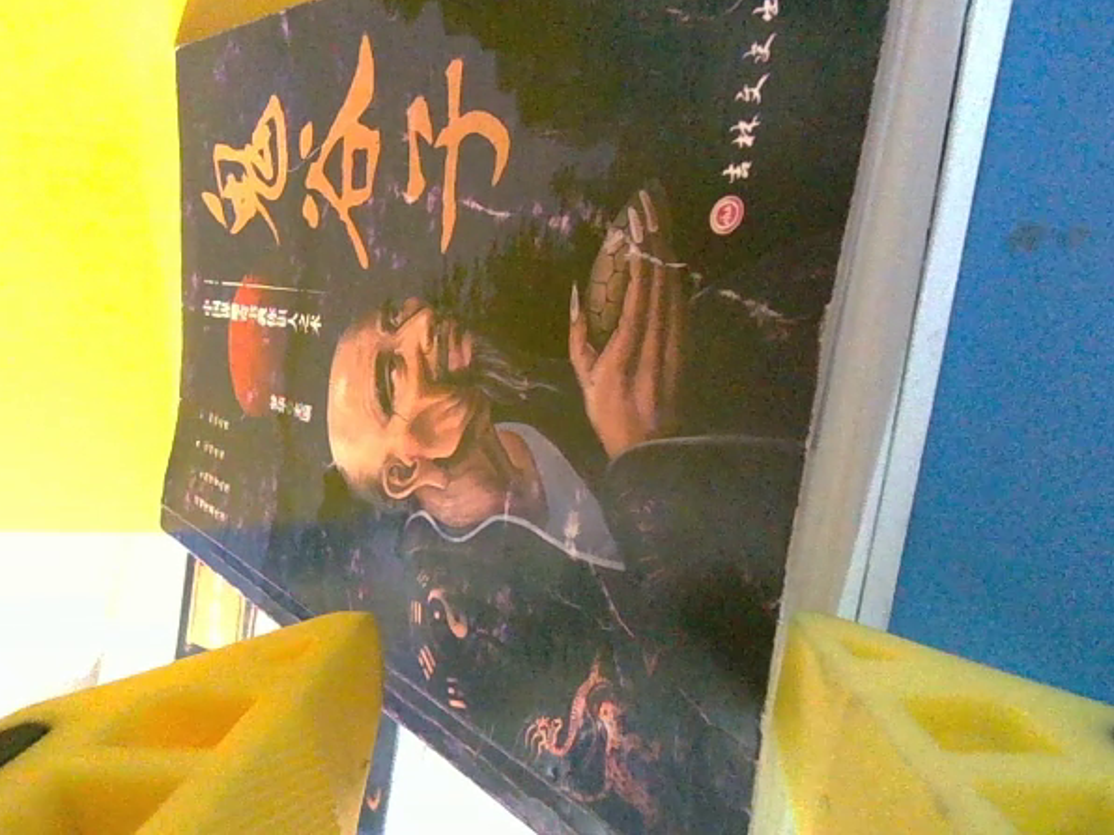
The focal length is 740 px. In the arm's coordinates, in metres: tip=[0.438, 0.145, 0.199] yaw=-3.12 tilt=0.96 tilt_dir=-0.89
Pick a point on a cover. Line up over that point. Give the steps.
Cover: pixel (516, 191)
Spot straight below the gripper: (622, 643)
Offset right in the picture ≈ -0.012 m
Offset up in the picture ≈ 0.068 m
Picture right, in the arm's axes = (cos(yaw), sin(yaw)) = (cos(-3.12), sin(-3.12)) = (-1.000, -0.022)
Picture up, in the arm's axes = (-sin(yaw), cos(yaw)) = (0.022, -1.000)
Move = offset right × picture right + offset up × picture up = -0.012 × (-1.000, -0.022) + 0.068 × (0.022, -1.000) = (0.013, -0.068) m
Target = tip + move = (0.438, 0.145) + (0.013, -0.068) = (0.451, 0.077) m
Length of the move = √(0.013² + (-0.068)²) = 0.069 m
Lined up before the move (within 0.02 m)? 0.069 ≥ 0.02, so no
